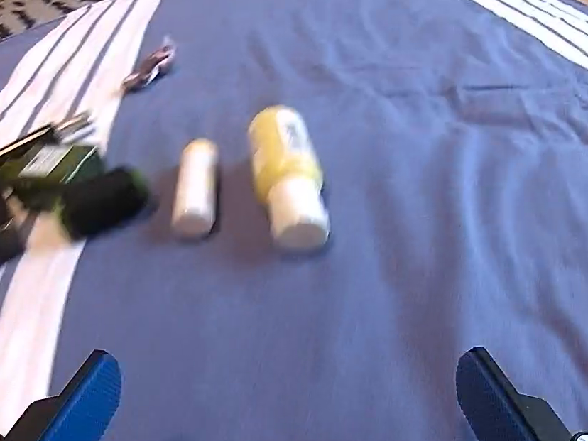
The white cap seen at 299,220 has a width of 1in.
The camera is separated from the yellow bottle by 8in.
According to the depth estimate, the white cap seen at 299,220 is 7in from the camera.
